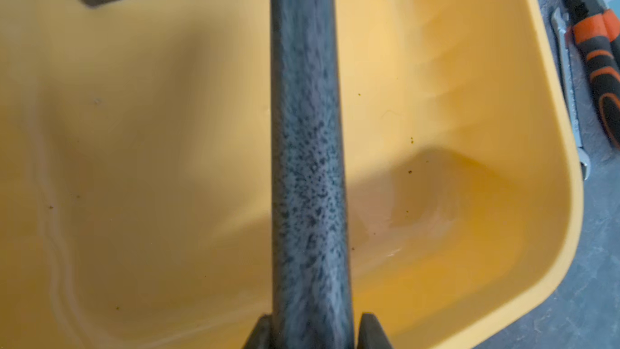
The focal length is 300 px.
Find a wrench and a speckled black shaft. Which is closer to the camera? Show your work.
Wrench: pixel (557, 20), depth ≈ 26.1 cm
Speckled black shaft: pixel (312, 312), depth ≈ 7.2 cm
Depths: 7.2 < 26.1
Closer to the camera: speckled black shaft
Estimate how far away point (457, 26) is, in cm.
18.3
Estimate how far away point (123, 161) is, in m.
0.145
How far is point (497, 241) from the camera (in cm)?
15.9
